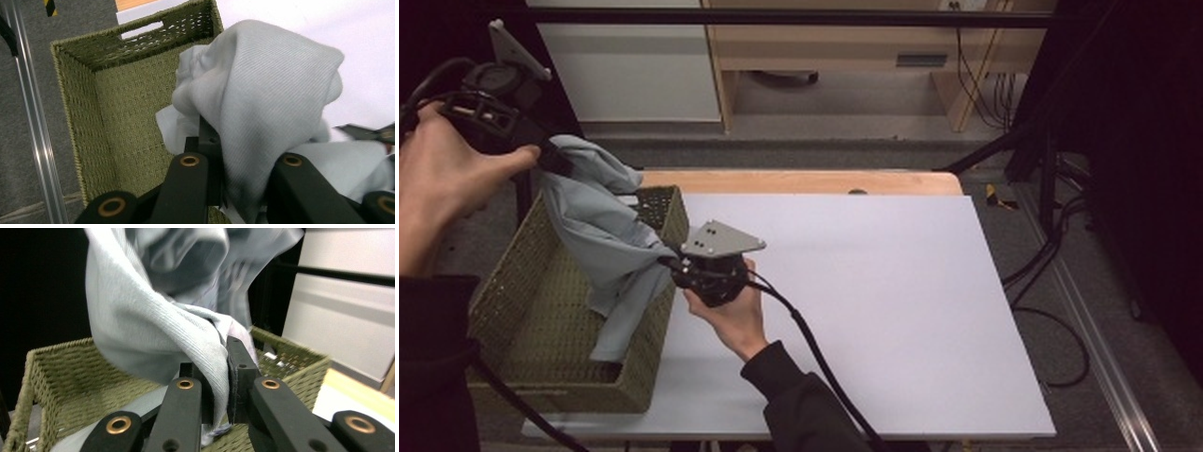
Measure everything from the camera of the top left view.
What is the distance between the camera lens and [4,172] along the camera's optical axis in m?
1.17

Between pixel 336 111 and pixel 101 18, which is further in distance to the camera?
pixel 101 18

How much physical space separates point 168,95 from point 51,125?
0.99 m

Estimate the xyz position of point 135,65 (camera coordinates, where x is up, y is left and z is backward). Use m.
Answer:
(0.091, 0.120, -0.451)

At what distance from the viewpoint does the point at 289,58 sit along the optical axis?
7.5 cm

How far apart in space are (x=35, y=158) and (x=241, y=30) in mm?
1351

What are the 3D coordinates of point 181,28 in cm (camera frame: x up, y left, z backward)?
(14.4, 2.6, -39.7)

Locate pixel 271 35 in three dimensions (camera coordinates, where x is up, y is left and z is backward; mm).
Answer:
(26, -26, -79)

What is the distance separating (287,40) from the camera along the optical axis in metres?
0.08

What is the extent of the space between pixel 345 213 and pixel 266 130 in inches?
1.19

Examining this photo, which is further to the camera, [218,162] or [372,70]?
[372,70]

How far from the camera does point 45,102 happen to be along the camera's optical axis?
1.17m

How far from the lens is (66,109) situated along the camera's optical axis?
1.104 ft

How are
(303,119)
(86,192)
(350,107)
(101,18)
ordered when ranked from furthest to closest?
(101,18), (350,107), (86,192), (303,119)

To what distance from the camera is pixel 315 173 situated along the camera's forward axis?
0.07 metres

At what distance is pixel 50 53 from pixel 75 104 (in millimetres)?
1028

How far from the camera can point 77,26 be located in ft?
3.87

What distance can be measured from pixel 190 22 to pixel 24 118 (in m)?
1.19

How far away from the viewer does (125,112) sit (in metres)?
0.44

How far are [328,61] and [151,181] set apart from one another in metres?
0.41

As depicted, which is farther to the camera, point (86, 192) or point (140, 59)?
point (140, 59)

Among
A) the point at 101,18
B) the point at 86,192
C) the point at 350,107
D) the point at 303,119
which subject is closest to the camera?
the point at 303,119

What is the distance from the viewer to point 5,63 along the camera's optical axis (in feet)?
3.97
